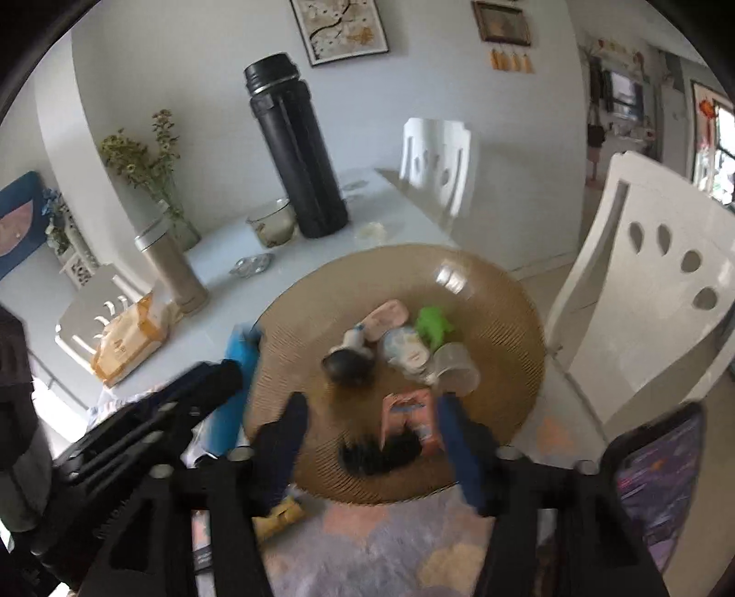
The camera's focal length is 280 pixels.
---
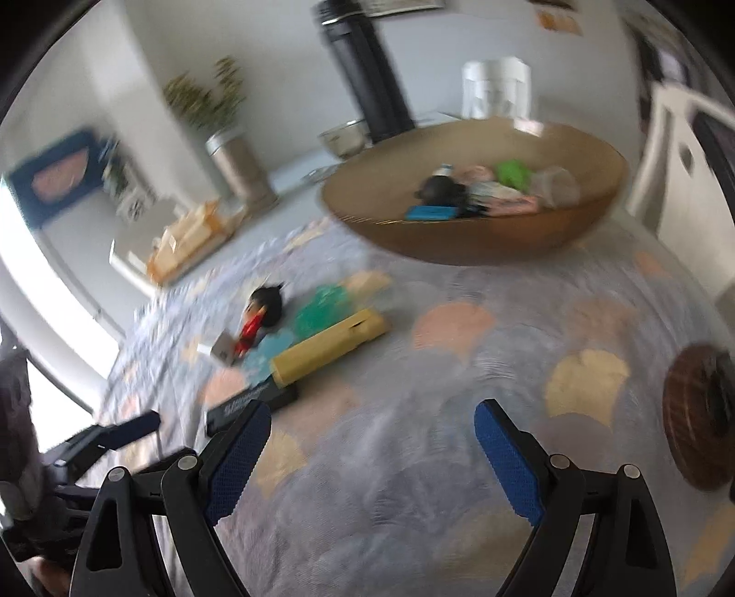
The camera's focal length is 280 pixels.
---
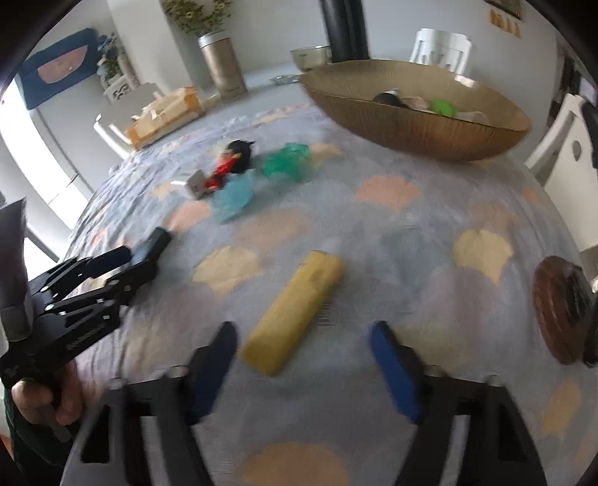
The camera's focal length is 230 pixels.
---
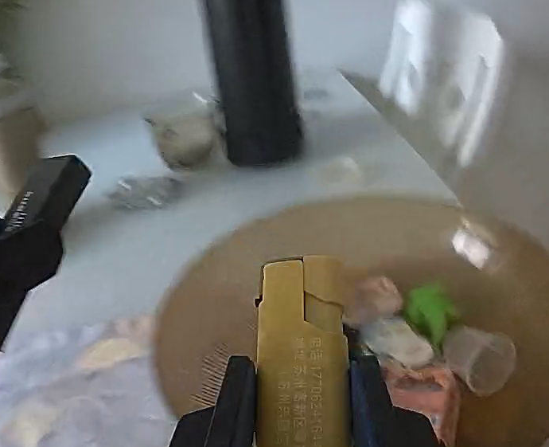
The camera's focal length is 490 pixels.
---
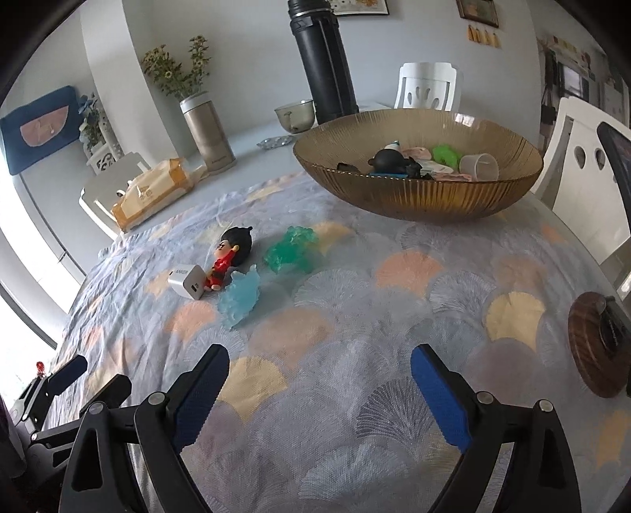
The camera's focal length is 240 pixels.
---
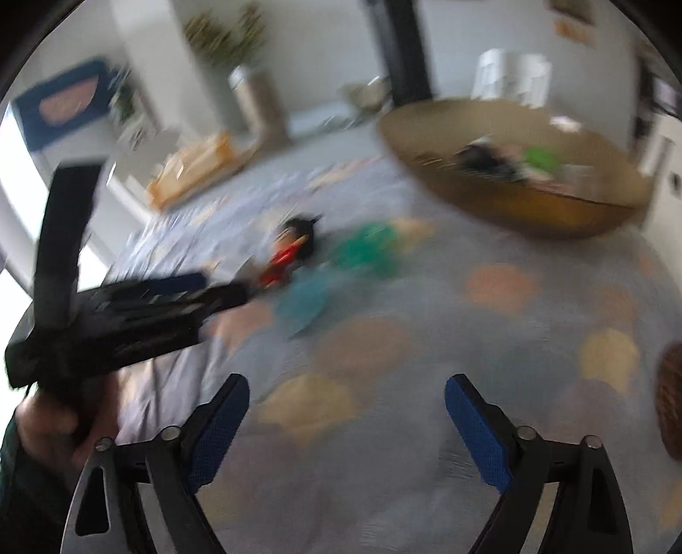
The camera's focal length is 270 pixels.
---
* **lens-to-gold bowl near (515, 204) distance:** 12 centimetres.
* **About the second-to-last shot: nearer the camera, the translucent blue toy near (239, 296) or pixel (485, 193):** Pixel (485, 193).
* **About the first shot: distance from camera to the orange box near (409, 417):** 22 centimetres.
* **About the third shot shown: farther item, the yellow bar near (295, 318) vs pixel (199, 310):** Pixel (199, 310).
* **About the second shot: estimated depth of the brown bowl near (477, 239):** 13 centimetres.
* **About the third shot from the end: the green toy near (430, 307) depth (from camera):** 34 centimetres.
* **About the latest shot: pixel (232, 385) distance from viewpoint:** 9 centimetres.
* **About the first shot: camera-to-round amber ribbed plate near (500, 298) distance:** 23 centimetres.
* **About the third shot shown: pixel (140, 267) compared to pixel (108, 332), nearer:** Pixel (108, 332).
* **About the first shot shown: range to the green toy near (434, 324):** 28 centimetres.
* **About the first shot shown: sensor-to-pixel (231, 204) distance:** 83 centimetres.
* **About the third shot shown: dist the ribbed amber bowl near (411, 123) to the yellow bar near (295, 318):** 15 centimetres.
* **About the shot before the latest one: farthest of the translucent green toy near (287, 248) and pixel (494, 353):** The translucent green toy near (287, 248).
